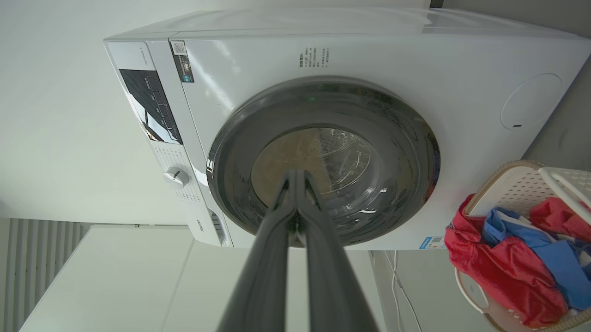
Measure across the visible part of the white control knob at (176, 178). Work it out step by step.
Physical size: about 5.2 cm
Edges: (167, 169), (184, 185)
Size in pixels = sqrt((184 - 167)^2 + (185 - 169)^2) = 23 px
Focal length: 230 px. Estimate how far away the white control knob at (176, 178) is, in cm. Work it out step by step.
Distance from the camera = focal length * physical size / size in pixels = 230 * 5.2 / 23 = 52.0 cm
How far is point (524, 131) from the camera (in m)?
0.439
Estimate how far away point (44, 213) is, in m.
1.723
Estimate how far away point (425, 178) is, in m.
0.459
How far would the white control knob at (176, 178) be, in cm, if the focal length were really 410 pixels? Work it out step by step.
Distance from the camera = focal length * physical size / size in pixels = 410 * 5.2 / 23 = 92.7 cm
